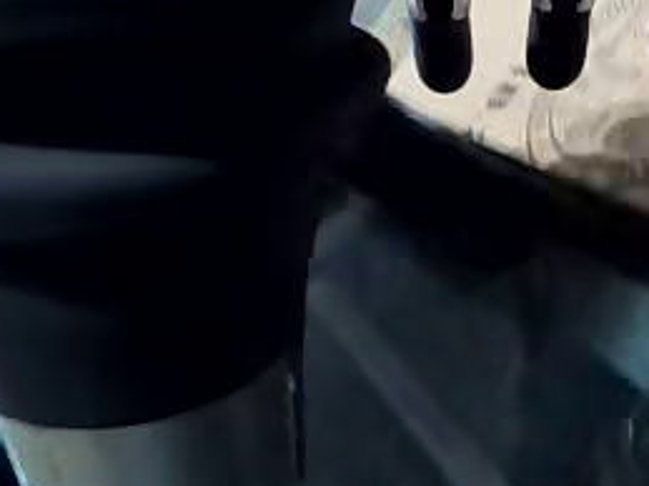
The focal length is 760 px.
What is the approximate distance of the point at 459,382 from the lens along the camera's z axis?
178 mm

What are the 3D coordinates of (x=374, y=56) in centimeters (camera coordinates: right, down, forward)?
(0.4, -1.6, 6.6)

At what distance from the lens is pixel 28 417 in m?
0.070

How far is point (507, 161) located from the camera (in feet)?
0.613

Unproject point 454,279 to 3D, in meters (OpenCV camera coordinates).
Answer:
(0.033, 0.009, 0.190)

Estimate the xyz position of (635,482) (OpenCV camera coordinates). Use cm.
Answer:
(5.8, 4.5, 13.6)

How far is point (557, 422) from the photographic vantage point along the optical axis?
15.4cm

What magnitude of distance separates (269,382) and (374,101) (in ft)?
0.089

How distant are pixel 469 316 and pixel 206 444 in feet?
0.396

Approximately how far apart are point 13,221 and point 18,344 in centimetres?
1.2

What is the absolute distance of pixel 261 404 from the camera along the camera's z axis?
72mm

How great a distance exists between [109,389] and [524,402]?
0.116 metres

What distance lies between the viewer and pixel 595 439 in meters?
0.146

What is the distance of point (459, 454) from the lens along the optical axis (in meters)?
0.169

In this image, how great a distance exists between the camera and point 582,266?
0.529ft

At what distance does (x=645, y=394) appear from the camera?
0.140 metres

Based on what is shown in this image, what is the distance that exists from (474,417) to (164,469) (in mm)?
112
